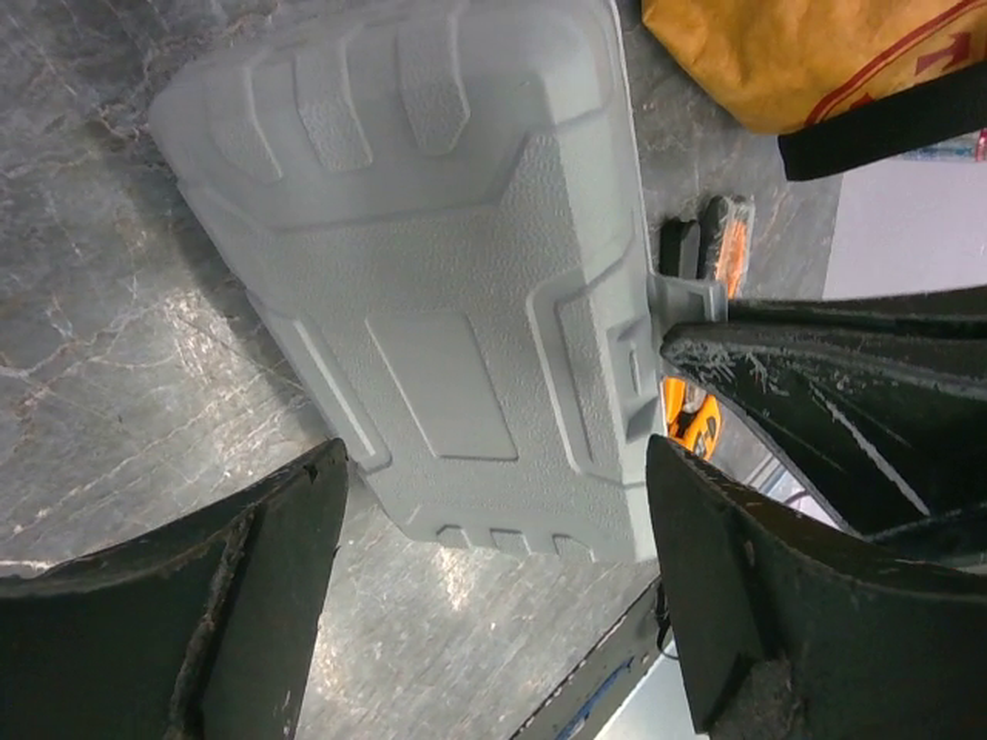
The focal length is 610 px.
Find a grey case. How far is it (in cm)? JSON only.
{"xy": [412, 178], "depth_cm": 13.7}
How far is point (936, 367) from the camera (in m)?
0.14
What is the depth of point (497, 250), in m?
0.14
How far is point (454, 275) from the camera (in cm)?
15.3
